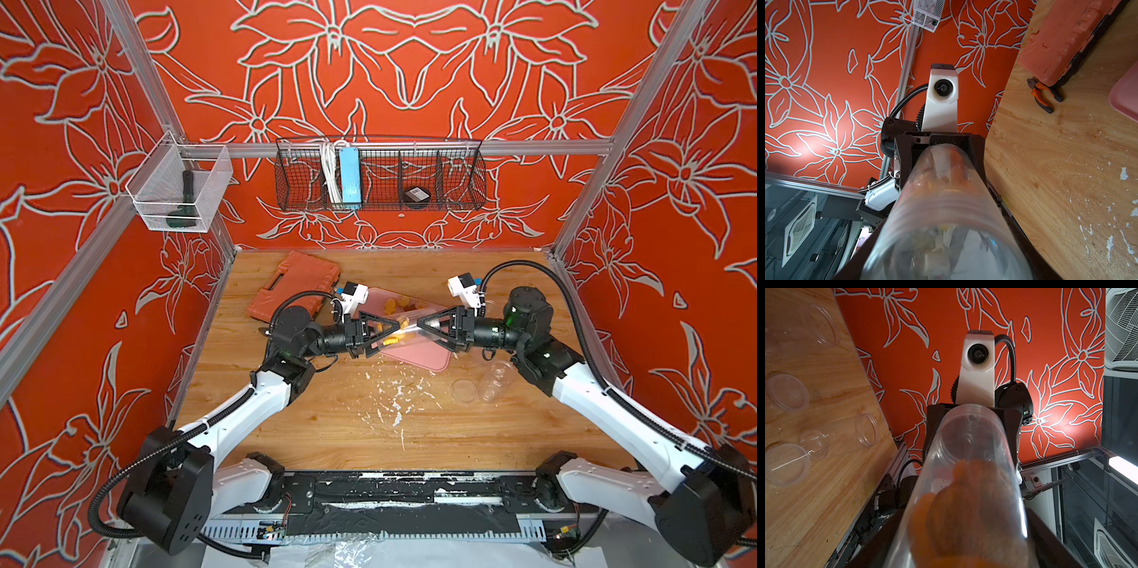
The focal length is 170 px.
Prompt: Which object lies further away from the lens, the spot at <1032, 513> or the spot at <1058, 425>? Reply in plain English.
Response: Looks like the spot at <1058, 425>.

Prompt: Find the depth of the spot at <1045, 296>. Reply in plain English.
Response: Around 0.571 m.

Prompt: How far off is the spot at <783, 294> from whoever took this picture? Reply in plain English.
Response: Depth: 0.368 m.

Prompt: Please tell me the depth of the spot at <846, 367> as seen from the camera. Reply in plain English.
Response: I'd estimate 0.512 m.

Prompt: Quick one: depth of the spot at <865, 414>? Reply in plain English.
Response: I'd estimate 0.553 m.

Prompt: How far does the spot at <1137, 349> lie from the point of view of this shot? Reply in plain English.
Response: About 1.426 m from the camera.

